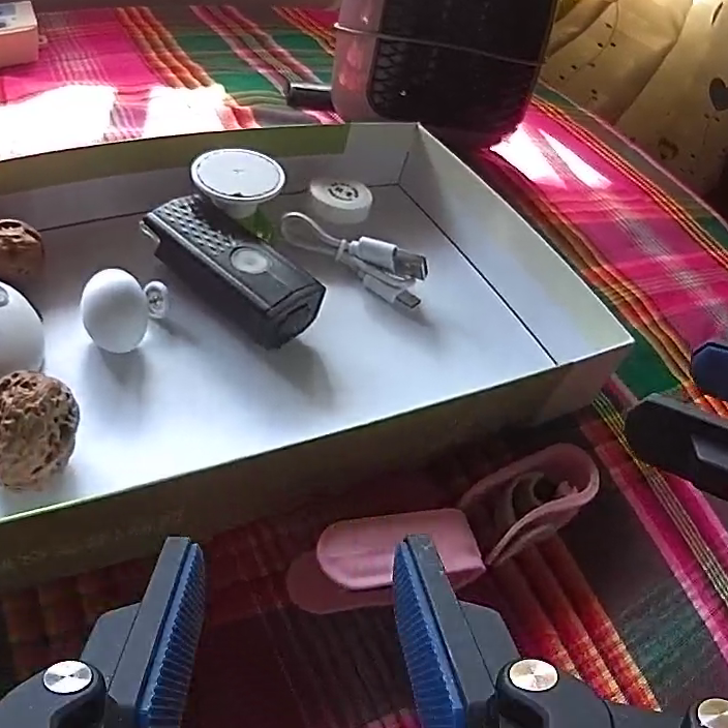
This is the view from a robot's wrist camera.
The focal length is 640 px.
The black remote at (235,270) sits 19.9 cm from the camera.
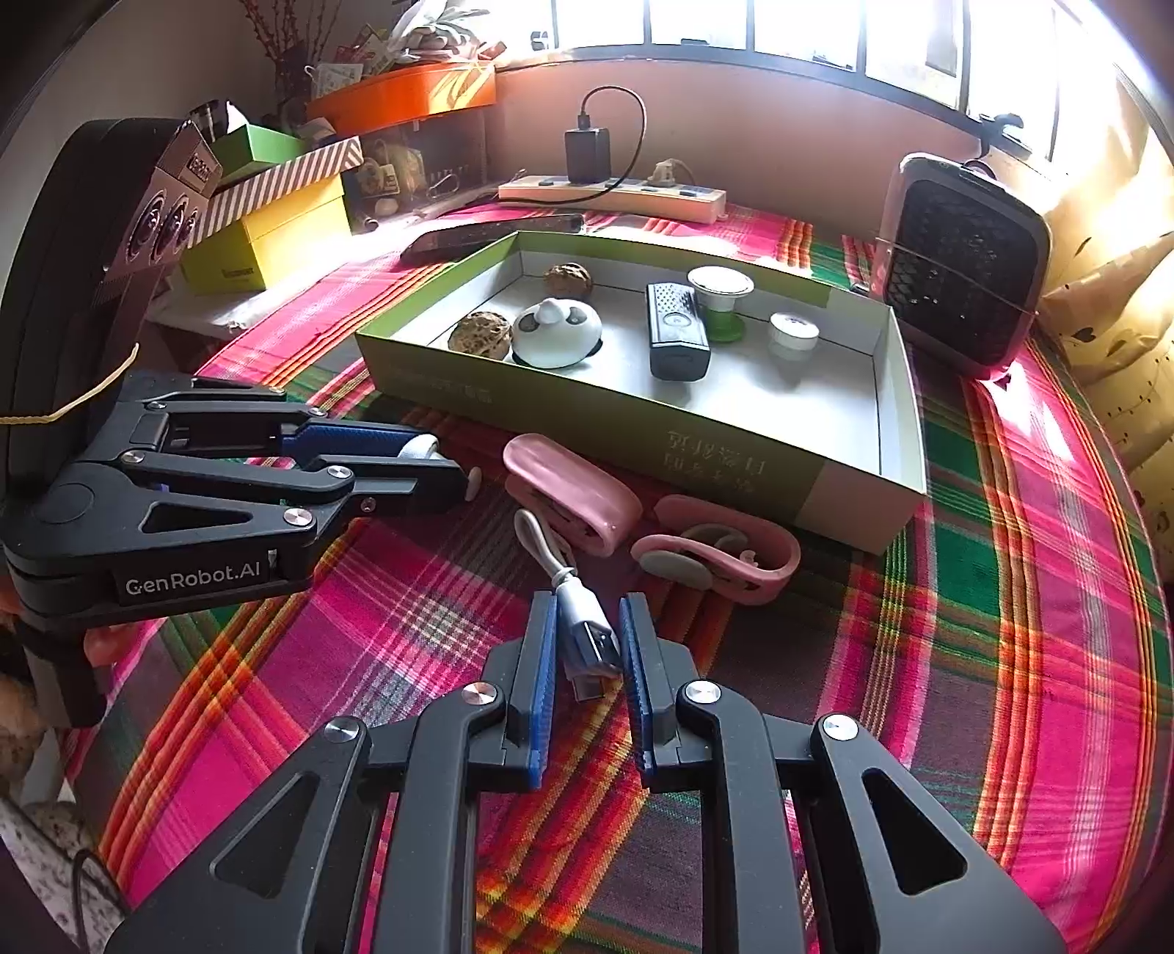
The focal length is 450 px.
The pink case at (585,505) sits 13.4 cm from the camera.
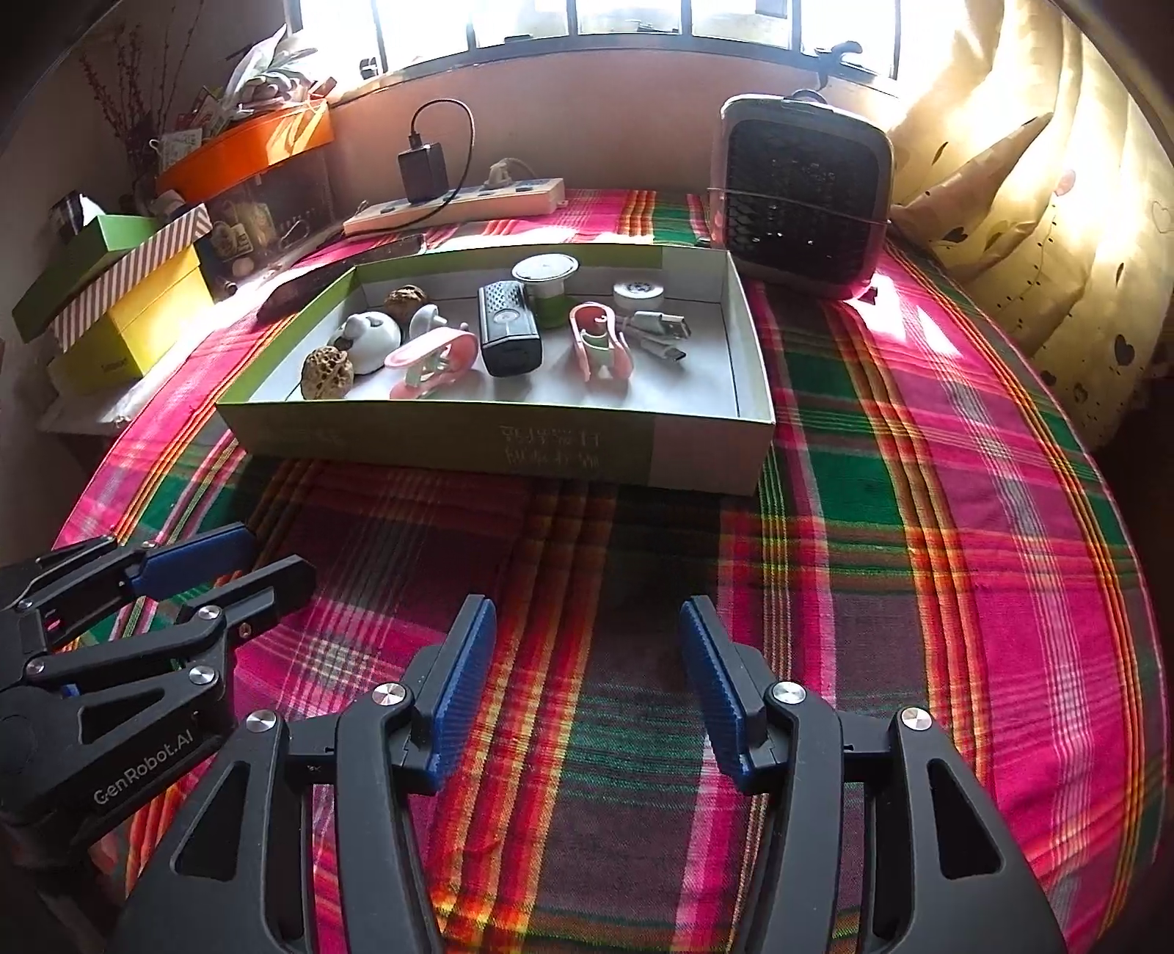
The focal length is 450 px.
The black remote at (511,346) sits 18.8 cm from the camera.
